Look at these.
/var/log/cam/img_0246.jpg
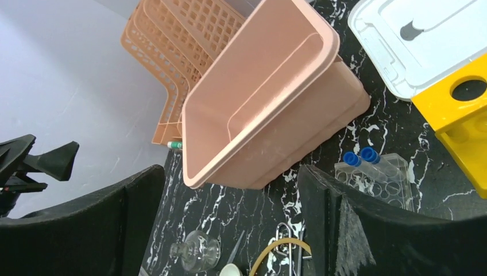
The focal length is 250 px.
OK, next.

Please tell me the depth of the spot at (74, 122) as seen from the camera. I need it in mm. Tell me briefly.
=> Maybe 747 millimeters.
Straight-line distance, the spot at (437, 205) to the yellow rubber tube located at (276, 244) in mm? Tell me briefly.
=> Estimated: 217 millimeters.
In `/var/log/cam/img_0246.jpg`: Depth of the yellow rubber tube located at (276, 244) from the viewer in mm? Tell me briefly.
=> Roughly 381 millimeters from the viewpoint.
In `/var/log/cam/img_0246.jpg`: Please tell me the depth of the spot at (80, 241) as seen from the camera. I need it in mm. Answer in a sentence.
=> That's 71 millimeters.
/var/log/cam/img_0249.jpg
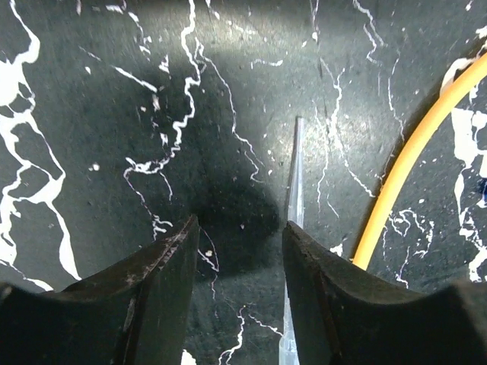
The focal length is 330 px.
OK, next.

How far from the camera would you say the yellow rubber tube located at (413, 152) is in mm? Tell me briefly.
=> Maybe 146 millimeters.
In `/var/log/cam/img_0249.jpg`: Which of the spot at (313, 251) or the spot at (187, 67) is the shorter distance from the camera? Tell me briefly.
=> Should be the spot at (313, 251).
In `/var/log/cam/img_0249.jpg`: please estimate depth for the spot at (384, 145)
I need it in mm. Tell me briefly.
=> Around 151 millimeters.
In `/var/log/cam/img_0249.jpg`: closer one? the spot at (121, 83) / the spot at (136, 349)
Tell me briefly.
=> the spot at (136, 349)
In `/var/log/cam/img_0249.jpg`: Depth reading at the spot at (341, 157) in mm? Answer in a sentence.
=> That's 150 millimeters.
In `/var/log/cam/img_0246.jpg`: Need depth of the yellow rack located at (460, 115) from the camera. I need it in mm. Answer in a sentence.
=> The yellow rack located at (460, 115) sits about 189 millimeters away.
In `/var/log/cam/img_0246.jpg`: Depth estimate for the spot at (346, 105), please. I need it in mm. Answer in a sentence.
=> It's 319 millimeters away.
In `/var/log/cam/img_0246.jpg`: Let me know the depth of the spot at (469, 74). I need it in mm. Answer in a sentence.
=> Its depth is about 192 millimeters.
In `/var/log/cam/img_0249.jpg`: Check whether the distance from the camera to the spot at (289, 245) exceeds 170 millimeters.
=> no
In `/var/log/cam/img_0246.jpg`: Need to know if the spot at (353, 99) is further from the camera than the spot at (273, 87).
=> no
